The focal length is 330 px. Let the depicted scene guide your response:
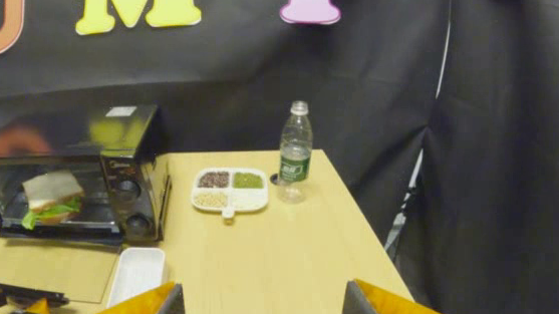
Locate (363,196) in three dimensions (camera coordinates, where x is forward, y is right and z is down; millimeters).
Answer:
(1076, 290, 150)

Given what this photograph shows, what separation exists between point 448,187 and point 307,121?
56.8 cm

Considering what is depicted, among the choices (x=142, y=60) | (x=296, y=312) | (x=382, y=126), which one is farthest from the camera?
(x=382, y=126)

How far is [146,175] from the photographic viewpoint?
457mm

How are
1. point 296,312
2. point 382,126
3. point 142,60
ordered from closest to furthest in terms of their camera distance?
point 296,312, point 142,60, point 382,126

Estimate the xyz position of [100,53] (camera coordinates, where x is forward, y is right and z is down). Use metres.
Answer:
(0.741, -0.477, -0.323)

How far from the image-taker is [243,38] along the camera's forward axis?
781 mm

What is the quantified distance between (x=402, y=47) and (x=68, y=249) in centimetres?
97.8

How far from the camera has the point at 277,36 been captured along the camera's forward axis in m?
0.79

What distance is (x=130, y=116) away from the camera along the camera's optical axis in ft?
1.83

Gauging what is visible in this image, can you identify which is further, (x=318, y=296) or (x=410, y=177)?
(x=410, y=177)

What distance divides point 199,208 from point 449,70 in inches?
31.74

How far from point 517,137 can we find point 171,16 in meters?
0.92

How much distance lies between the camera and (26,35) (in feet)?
2.13

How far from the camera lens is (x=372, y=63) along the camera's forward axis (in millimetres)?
859

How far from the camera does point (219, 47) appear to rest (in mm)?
783

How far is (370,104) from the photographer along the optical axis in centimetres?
90.5

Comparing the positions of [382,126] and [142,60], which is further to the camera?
[382,126]

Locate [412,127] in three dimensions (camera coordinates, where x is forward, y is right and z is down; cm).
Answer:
(95.6, 42.1, -10.4)

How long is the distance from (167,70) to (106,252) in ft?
1.79

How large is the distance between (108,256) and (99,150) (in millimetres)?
207

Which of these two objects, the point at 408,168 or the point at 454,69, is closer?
the point at 454,69

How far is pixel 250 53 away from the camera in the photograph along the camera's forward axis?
2.623ft
